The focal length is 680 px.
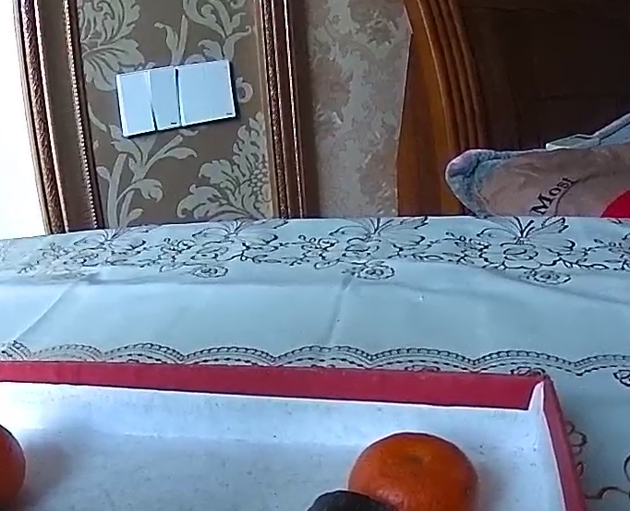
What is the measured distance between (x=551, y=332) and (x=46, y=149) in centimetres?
72.7

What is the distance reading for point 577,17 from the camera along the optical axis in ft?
4.491

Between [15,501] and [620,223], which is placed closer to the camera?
[15,501]

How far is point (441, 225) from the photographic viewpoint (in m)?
0.573

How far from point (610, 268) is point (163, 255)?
0.349 metres

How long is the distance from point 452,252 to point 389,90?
31.32 inches

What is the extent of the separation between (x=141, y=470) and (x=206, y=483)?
0.031m

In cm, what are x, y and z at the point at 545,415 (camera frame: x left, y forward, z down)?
(-8.8, 24.7, 5.9)

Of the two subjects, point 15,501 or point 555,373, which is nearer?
point 15,501

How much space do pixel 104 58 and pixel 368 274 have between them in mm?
605

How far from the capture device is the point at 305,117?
43.77 inches

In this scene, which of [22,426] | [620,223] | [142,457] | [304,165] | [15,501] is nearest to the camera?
[15,501]

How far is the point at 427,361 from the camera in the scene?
349 mm

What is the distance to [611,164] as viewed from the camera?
3.580 ft

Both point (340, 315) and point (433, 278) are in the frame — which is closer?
point (340, 315)

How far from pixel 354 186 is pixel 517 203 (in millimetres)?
326

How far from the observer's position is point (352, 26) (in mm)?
1165

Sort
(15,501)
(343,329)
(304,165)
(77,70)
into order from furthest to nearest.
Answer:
(304,165) → (77,70) → (343,329) → (15,501)

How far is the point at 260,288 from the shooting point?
0.457 meters

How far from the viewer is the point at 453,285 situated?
441mm

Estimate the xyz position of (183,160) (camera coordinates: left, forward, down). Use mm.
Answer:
(192, 996, -142)

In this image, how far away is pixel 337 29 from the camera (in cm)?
115.0

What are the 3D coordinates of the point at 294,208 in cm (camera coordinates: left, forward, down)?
(3.4, 112.2, -7.7)
